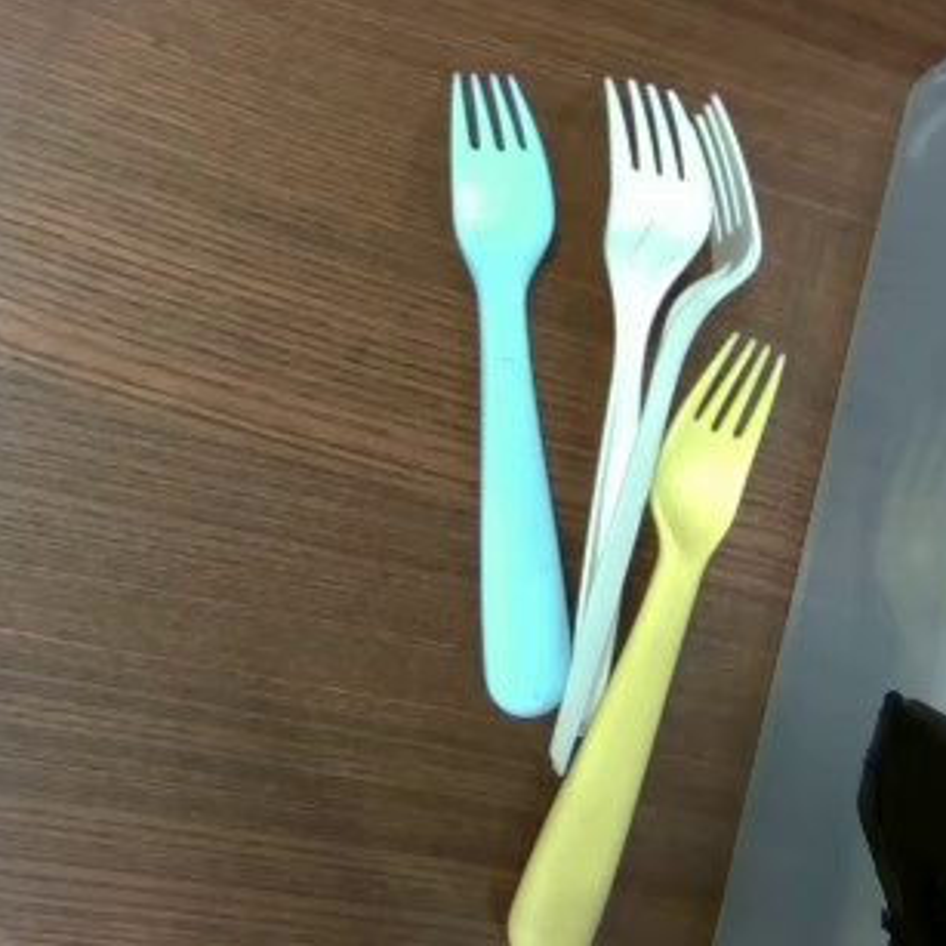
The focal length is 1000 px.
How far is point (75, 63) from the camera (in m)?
0.233
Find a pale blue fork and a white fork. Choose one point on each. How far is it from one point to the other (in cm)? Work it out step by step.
Pale blue fork: pixel (500, 177), depth ~ 24.3 cm
White fork: pixel (734, 235), depth ~ 25.0 cm
Difference across the image ~ 6.1 cm
Depth difference = 25.0 - 24.3 = 0.7 cm
Distance = sqrt(difference across the image**2 + depth difference**2) = sqrt(6.1**2 + 0.7**2) = 6.1 cm
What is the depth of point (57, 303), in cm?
22.8
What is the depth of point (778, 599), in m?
0.262
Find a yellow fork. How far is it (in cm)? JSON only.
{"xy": [719, 417], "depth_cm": 25.9}
